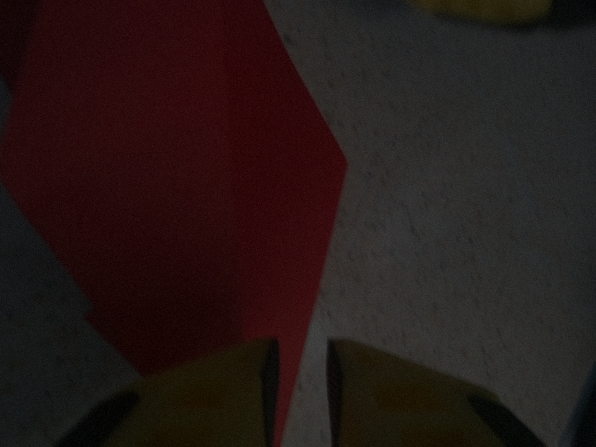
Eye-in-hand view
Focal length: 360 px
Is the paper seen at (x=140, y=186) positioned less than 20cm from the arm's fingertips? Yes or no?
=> Yes.
